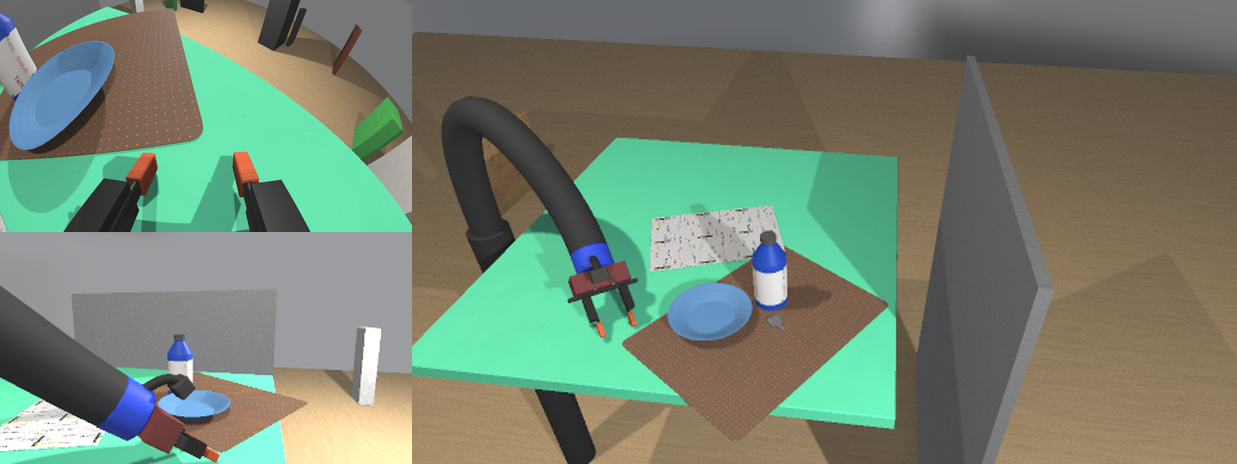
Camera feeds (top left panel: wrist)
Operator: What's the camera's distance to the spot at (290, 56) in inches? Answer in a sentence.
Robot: The distance between the lens and the spot at (290, 56) is 75.2 in.
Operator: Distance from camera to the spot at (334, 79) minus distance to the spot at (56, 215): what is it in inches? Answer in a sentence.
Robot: Along the optical axis, the spot at (334, 79) is offset behind the spot at (56, 215) by 67.3 in.
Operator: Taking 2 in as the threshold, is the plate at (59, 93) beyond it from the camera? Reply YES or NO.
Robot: YES.
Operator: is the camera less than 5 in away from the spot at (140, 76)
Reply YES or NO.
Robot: NO.
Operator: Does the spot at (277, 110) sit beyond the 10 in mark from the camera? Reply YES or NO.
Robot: NO.
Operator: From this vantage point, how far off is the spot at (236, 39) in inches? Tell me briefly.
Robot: The scene depth at the spot at (236, 39) is 78.9 in.
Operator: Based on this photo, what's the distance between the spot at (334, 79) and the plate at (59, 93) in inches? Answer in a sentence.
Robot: The distance of the spot at (334, 79) from the plate at (59, 93) is about 107.3 in.
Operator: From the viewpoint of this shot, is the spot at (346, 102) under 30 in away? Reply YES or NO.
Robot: NO.
